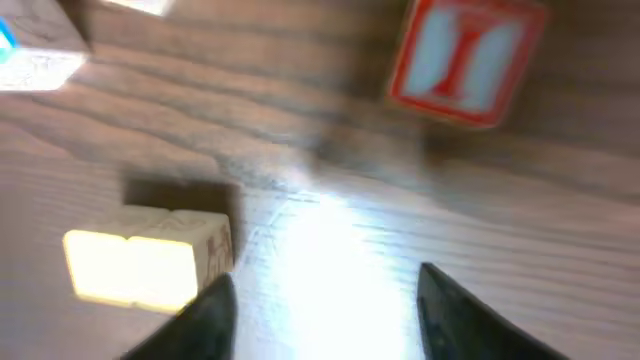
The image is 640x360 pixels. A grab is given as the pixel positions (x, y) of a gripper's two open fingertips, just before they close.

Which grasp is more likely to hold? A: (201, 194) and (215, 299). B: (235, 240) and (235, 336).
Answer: A

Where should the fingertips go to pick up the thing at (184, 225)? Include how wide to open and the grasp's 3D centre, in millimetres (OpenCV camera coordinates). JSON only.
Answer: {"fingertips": [[89, 211], [222, 299]], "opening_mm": 78, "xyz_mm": [-77, 37, 153]}

